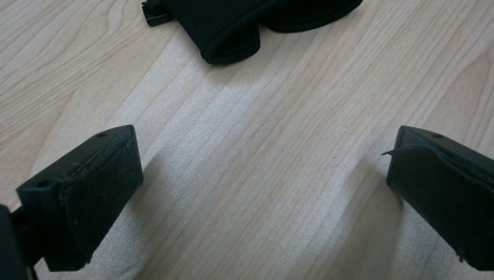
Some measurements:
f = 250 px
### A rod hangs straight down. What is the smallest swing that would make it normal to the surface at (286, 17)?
Approx. 20°.

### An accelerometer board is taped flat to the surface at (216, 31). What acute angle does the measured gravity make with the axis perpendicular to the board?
Approx. 30°.

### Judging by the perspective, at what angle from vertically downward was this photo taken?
Approx. 22°.

